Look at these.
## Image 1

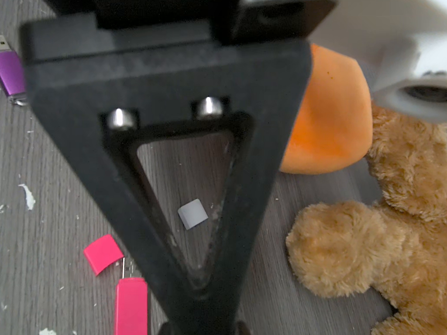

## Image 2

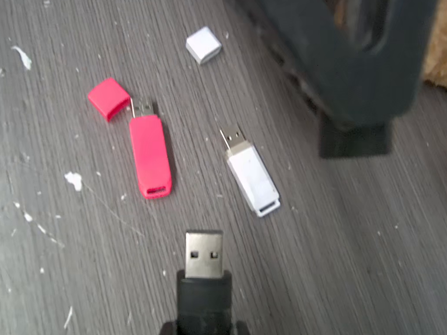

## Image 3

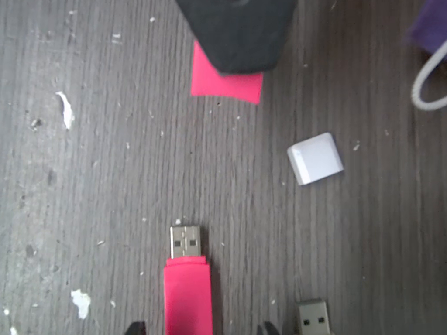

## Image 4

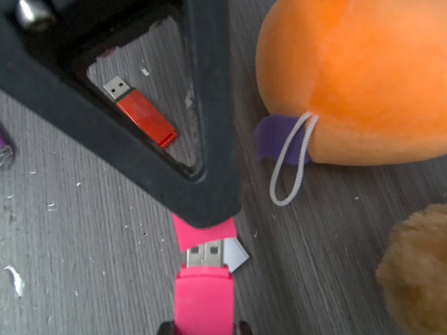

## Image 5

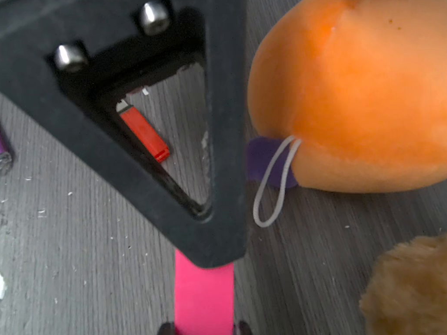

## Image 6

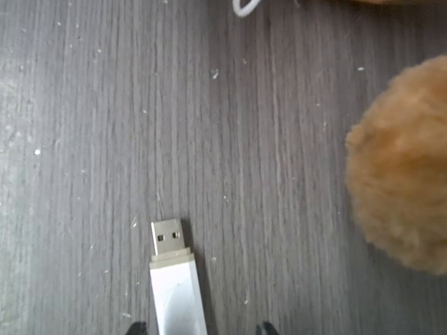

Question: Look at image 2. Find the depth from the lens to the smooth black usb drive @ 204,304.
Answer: 8.5 cm.

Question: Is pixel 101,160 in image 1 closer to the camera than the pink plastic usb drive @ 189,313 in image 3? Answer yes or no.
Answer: Yes.

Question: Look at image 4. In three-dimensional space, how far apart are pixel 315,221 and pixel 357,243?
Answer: 2.8 cm.

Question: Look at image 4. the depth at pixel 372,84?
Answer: 11.9 cm.

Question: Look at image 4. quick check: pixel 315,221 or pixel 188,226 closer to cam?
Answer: Pixel 188,226.

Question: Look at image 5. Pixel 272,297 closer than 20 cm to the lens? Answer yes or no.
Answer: Yes.

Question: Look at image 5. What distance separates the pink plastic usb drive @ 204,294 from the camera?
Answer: 8.7 cm.

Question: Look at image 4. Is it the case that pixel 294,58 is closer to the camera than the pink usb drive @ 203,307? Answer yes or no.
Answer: No.

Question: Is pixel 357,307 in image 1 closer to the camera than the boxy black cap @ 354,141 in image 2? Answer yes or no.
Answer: No.

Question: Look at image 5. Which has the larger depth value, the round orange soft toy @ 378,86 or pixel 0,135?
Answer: Pixel 0,135.

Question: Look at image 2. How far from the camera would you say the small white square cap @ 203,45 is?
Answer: 18.8 cm.

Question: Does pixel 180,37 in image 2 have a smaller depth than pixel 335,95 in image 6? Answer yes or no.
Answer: No.

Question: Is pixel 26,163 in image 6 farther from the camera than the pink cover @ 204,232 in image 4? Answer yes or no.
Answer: Yes.

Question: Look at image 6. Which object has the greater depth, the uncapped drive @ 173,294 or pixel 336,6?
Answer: Pixel 336,6.

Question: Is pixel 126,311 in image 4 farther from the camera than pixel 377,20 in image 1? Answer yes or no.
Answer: Yes.

